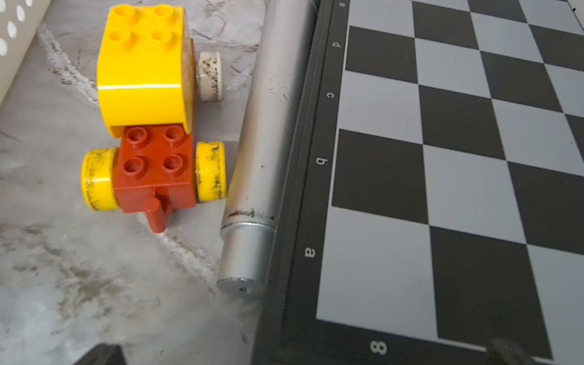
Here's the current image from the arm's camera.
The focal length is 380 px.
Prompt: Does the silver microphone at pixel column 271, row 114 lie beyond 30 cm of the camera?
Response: No.

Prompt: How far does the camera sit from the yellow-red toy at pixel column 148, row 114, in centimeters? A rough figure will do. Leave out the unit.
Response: 15

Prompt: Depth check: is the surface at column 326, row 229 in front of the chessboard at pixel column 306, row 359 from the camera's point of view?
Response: No.

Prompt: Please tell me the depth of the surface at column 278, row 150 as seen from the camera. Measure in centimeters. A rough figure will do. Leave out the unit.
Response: 18

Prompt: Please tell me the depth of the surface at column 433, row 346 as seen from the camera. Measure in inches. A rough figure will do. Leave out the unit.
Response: 5

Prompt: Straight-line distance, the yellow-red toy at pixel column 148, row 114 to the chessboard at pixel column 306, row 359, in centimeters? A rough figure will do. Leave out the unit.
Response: 10

